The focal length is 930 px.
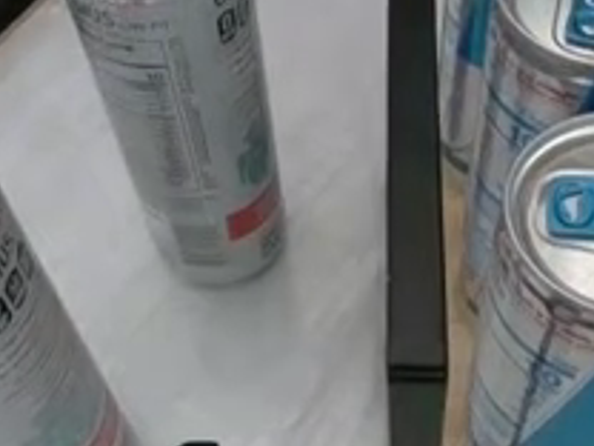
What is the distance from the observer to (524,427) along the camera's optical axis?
215mm

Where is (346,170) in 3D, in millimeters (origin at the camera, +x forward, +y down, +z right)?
(420, -23, 23)

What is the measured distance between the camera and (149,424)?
1.159ft

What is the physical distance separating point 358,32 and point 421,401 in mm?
328

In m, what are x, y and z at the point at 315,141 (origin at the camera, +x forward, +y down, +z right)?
(0.430, -0.036, 0.009)

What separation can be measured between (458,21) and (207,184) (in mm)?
104

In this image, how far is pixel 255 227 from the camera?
362mm

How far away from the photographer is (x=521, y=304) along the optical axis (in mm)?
184

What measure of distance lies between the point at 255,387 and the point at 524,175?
19.9 centimetres

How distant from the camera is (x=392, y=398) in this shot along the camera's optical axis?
169 mm

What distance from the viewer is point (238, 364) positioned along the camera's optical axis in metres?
0.365

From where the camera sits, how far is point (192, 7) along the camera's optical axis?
10.73 inches

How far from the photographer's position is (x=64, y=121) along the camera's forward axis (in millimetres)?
450

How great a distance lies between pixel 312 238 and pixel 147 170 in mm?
93

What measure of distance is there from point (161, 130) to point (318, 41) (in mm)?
180

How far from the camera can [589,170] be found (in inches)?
7.23

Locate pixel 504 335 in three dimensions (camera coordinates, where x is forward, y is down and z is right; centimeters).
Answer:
(19.8, 2.5, 4.5)

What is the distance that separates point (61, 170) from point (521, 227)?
0.295 metres
